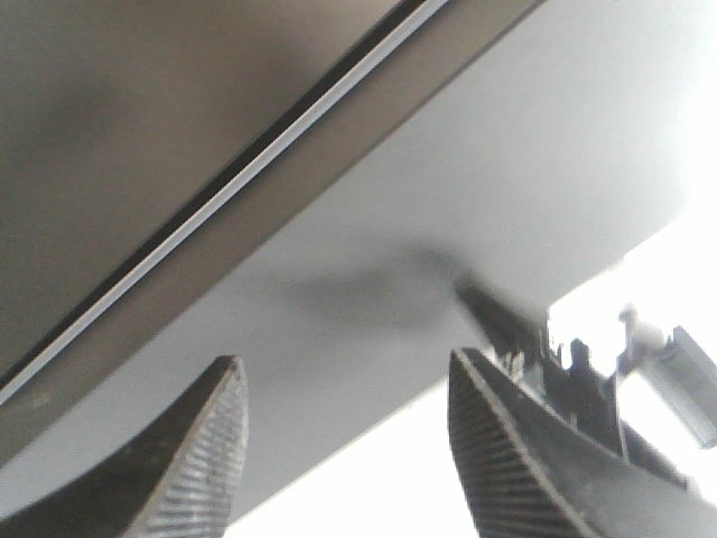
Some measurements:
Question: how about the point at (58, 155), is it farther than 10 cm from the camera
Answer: Yes

